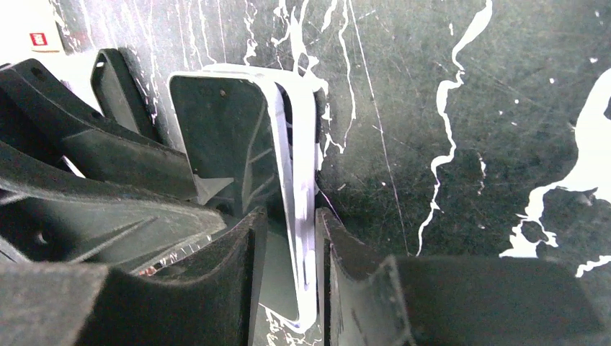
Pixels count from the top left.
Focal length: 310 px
[request] Distance of the point at (x=517, y=120) from the lens in cm? Tell me briefly.
[reply] Around 8.5 cm.
[request] what is distance of the point at (x=117, y=112) to the camera
Use cm. Tell me briefly.
[reply] It's roughly 29.2 cm from the lens.
[request] In the actual world, the point at (x=117, y=112) is how far from the point at (x=517, y=120) in cm? Tell me briefly.
[reply] Around 31.7 cm.
[request] Pick the nearer of the point at (x=101, y=88) and the point at (x=256, y=213). Tell me briefly.
[reply] That's the point at (x=256, y=213).
[request] depth of the point at (x=517, y=110)
Use cm. Tell me briefly.
[reply] Approximately 8.4 cm.
[request] Can you tell how far the point at (x=262, y=125) is from the camera in cm? Tell me briefly.
[reply] About 12.7 cm from the camera.
[request] How far away from the viewer does the point at (x=583, y=49) sit in cm? Tell me briefly.
[reply] It's about 7.1 cm away.
[request] For the log: distance between the point at (x=101, y=88) and the point at (x=256, y=213) in cm? Tell me briefly.
[reply] The distance is about 25.7 cm.
